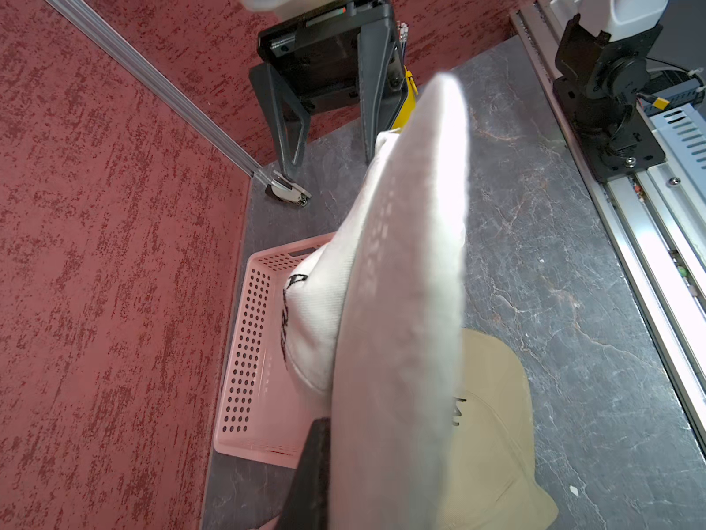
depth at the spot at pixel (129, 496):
47.4 centimetres
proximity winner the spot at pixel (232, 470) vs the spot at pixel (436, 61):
the spot at pixel (232, 470)
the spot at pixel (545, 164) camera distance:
48.5 centimetres
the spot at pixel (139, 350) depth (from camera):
53.3 centimetres
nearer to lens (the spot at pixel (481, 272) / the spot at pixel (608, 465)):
the spot at pixel (608, 465)
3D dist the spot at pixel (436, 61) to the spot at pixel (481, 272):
50.3 centimetres
